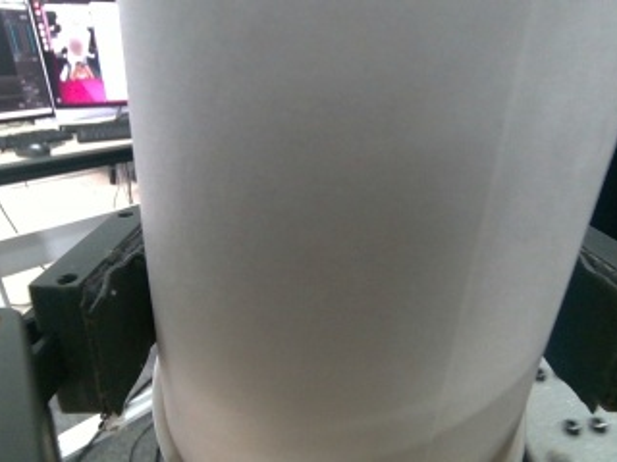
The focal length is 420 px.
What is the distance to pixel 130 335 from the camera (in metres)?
0.08

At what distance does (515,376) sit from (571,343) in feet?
0.08

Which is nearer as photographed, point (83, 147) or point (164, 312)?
point (164, 312)

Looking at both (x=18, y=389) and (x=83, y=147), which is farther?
(x=83, y=147)

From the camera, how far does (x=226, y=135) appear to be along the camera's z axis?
4.7 centimetres

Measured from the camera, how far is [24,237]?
149.6 cm

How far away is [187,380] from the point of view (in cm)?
6.9

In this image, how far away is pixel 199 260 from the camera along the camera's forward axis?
5.6cm

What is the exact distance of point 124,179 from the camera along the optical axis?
10.508 feet

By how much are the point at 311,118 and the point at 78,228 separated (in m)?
1.82

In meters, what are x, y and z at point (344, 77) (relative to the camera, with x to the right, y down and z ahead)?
(0.004, -0.015, 0.041)

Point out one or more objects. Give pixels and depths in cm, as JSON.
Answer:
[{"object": "white cup wall", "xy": [367, 222], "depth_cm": 4.7}]

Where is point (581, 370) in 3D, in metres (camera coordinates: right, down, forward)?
(0.052, 0.027, 0.078)

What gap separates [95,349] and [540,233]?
0.231ft

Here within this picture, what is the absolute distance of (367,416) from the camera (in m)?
0.06

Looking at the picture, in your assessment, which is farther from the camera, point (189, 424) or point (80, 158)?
point (80, 158)

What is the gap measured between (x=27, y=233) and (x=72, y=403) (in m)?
1.73

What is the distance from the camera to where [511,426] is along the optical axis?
0.240ft
